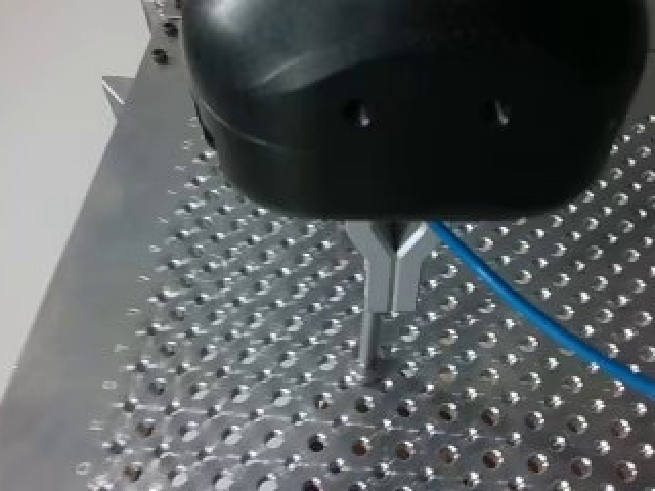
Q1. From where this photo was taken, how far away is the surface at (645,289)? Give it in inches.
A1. 12.9 inches

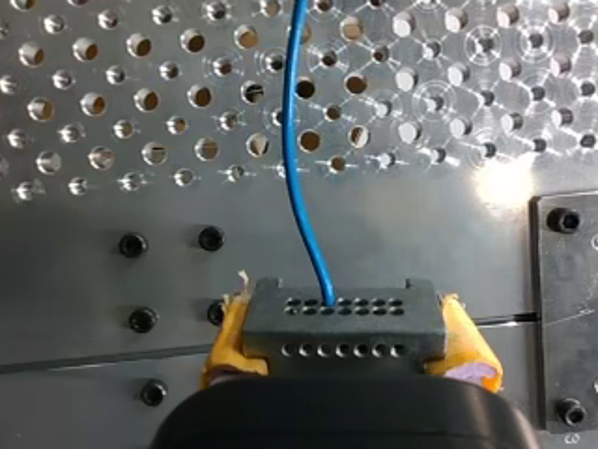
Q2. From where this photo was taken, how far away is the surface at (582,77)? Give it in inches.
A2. 8.6 inches

